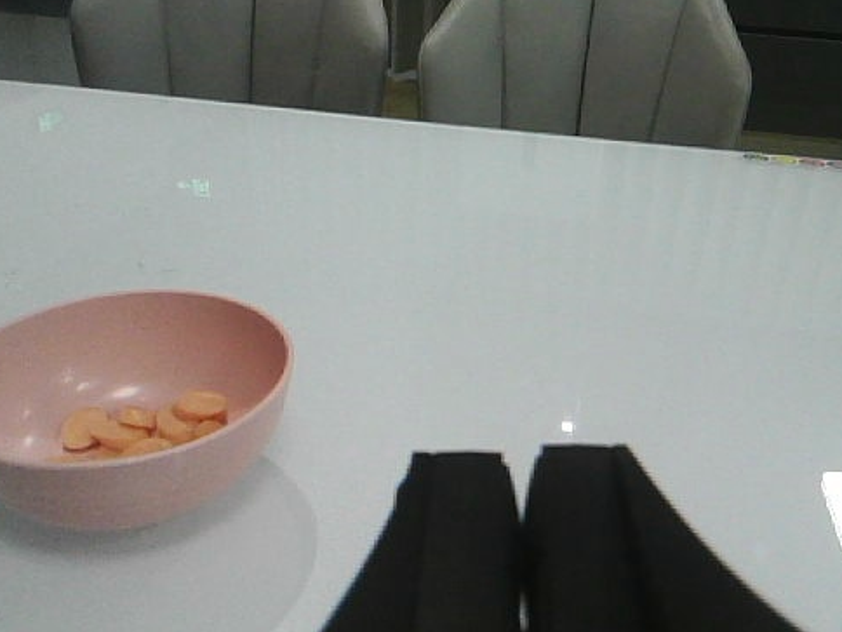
> is the pink bowl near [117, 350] on the gripper's right side
True or false?
false
> Along the approach vector, what's the offset from the TCP to the pink bowl? A rough figure will do.
I'd say 27 centimeters.
